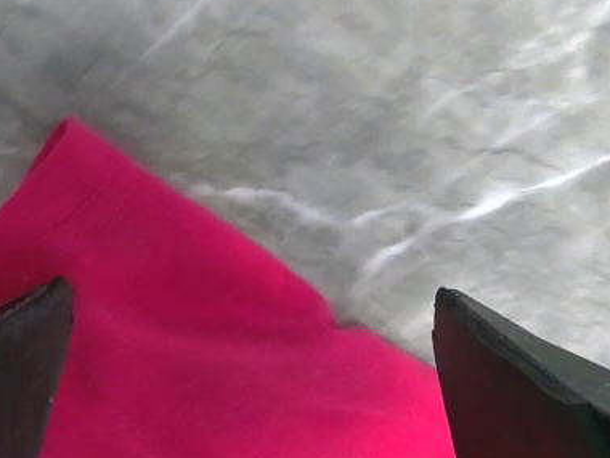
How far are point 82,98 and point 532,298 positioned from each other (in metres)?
0.174

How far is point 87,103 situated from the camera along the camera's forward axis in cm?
14.9

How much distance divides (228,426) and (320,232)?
2.54 inches

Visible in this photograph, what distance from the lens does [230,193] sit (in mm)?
172

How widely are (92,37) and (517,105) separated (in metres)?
0.135

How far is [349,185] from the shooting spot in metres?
0.188

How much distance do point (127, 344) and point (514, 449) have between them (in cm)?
10.5

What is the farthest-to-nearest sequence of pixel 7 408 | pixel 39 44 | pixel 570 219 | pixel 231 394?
pixel 570 219, pixel 231 394, pixel 39 44, pixel 7 408

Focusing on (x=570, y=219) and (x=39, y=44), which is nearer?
(x=39, y=44)

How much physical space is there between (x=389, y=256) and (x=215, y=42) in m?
0.087

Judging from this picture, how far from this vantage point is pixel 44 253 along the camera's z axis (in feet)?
0.496

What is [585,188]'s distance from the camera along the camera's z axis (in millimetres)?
233

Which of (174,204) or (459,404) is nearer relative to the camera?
(459,404)

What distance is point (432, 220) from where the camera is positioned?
206 millimetres

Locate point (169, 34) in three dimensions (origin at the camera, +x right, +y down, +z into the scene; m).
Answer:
(-0.033, -0.048, 0.152)

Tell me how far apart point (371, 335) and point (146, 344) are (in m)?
0.074

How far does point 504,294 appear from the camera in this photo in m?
0.231

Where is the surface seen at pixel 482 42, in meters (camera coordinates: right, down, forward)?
(0.054, -0.057, 0.194)

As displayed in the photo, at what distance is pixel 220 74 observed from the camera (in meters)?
0.161

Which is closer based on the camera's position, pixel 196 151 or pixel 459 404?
pixel 459 404

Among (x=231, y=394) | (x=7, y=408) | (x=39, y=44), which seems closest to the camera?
(x=7, y=408)

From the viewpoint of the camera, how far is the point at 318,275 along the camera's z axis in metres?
0.193

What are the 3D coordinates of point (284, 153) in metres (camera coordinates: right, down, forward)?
(-0.006, -0.021, 0.176)
